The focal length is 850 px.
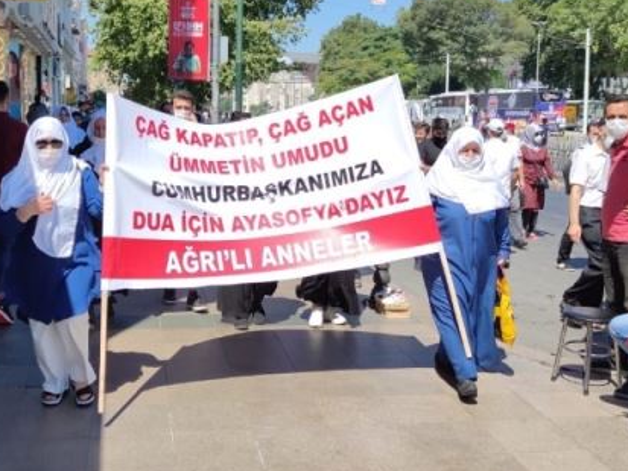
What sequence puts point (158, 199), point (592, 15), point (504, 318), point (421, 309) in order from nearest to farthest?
point (158, 199) → point (504, 318) → point (421, 309) → point (592, 15)

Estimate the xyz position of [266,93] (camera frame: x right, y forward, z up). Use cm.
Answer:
(-337, 6009, 1012)

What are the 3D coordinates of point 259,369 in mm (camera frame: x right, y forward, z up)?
(-377, 5845, -910)

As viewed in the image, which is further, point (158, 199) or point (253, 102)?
point (253, 102)

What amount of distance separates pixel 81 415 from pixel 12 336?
1.89 m

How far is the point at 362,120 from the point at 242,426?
1968mm

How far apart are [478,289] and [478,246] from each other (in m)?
0.28

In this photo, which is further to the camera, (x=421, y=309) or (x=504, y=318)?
(x=421, y=309)

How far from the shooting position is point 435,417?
5001 millimetres

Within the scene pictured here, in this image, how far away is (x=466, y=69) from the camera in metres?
77.5

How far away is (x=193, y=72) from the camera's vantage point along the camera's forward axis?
2154cm

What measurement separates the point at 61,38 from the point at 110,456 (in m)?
40.5

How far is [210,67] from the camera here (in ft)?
79.6

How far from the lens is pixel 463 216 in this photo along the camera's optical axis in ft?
17.8

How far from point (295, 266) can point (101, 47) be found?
2864 cm

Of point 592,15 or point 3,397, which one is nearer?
point 3,397

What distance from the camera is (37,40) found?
25462mm

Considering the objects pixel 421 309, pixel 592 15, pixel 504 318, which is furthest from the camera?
pixel 592 15

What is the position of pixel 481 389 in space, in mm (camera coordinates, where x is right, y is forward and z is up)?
(1056, 5542, -974)

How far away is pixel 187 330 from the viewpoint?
689 centimetres

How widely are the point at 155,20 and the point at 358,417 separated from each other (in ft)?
87.3

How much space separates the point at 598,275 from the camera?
6.52 metres

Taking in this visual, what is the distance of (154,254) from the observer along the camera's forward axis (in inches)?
192
